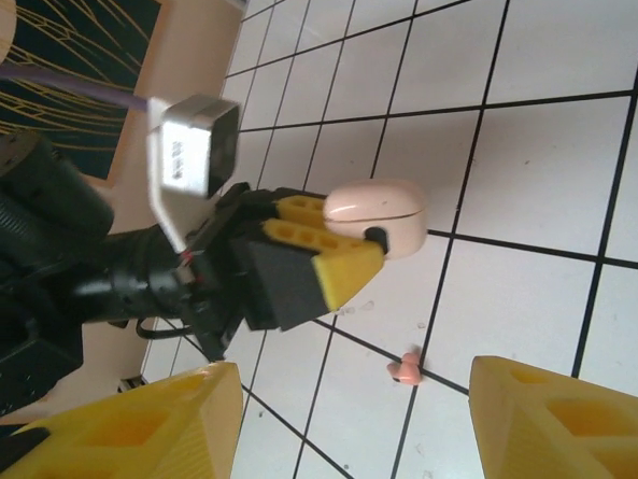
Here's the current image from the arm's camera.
If the earbud at [408, 367] moves to the left, does it get farther from the gripper? (yes/no) Answer: no
Direction in the image for moving the case at [377, 215] to the earbud at [408, 367]? Answer up or down. Answer: down
If I jog the gripper right, will it be heading away from the case at [377, 215]? (yes/no) Answer: no
